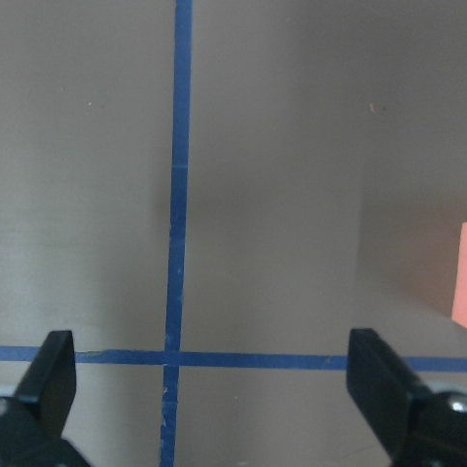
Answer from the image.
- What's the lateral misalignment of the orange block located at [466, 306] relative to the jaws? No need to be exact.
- Something like 16 centimetres to the right.
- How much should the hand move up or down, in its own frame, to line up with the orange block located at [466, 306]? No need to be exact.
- It's 3 centimetres down in the gripper's frame.
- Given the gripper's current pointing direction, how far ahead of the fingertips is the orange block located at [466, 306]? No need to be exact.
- 12 centimetres or so.
